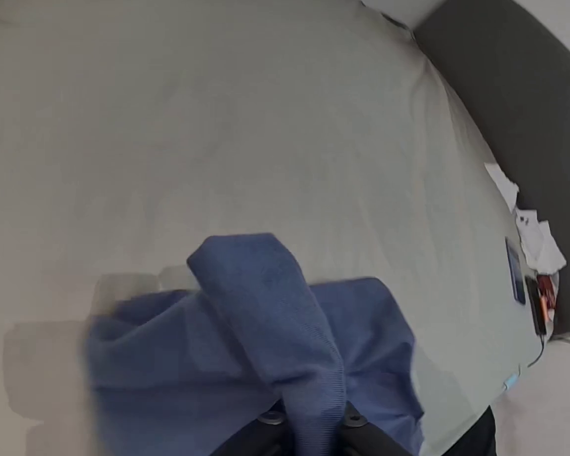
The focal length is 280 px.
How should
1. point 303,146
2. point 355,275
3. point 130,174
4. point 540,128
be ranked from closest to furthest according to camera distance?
point 130,174
point 355,275
point 303,146
point 540,128

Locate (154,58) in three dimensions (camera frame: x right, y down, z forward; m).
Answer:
(-0.183, -0.238, 0.326)

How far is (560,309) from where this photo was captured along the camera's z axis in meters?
0.537

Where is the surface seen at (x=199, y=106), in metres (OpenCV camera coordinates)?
(-0.103, -0.147, 0.315)

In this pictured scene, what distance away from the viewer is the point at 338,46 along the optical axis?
0.584 meters

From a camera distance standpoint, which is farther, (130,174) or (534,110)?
(534,110)

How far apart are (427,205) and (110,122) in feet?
1.515

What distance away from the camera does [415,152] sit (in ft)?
1.609

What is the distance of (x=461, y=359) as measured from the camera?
31.3cm

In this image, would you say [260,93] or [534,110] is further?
[534,110]

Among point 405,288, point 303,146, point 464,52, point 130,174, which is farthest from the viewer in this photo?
point 464,52

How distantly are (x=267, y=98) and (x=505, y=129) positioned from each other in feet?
2.878

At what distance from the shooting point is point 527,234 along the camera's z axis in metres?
0.620

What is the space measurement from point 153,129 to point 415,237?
36.1cm

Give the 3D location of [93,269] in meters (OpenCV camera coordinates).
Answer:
(-0.155, 0.026, 0.194)

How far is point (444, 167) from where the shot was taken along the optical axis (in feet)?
1.733

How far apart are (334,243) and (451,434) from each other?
295mm

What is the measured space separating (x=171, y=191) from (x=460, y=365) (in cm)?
41.8

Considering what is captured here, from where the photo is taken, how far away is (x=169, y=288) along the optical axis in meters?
0.213

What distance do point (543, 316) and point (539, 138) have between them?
571 millimetres

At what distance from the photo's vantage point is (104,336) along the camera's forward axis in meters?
0.168

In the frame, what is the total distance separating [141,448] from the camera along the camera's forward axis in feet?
0.445

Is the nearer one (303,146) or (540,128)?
(303,146)
